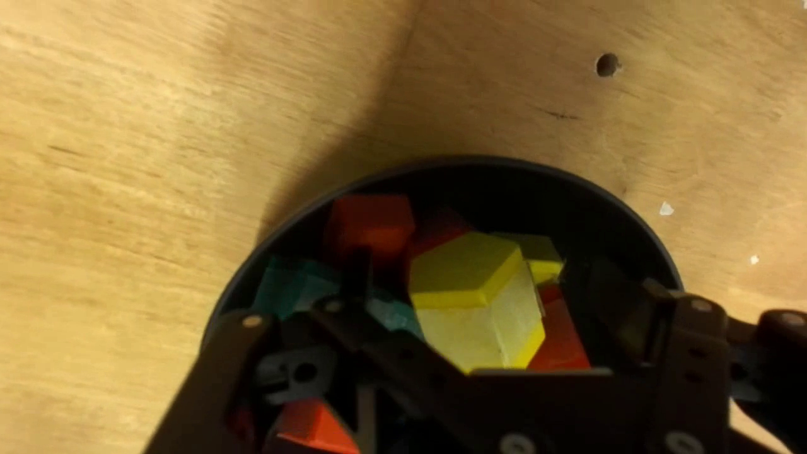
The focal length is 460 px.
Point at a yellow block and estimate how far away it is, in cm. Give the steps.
Position in the image: (461, 273)
Edges: (410, 271), (517, 268)
Size in the image = √((517 - 410)² + (271 - 268)²) = 107 px
Real size ≈ 3.6 cm
Distance = focal length × real size / size in the image = 460 × 3.6 / 107 = 15.5 cm
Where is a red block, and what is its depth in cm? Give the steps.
Position in the image: (371, 222)
Edges: (325, 232), (412, 234)
Size in the image = √((412 - 325)² + (234 - 232)²) = 87 px
Real size ≈ 3.3 cm
Distance = focal length × real size / size in the image = 460 × 3.3 / 87 = 17.4 cm
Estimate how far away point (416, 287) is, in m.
0.15
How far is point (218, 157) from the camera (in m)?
0.18
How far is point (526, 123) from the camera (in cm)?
19.5
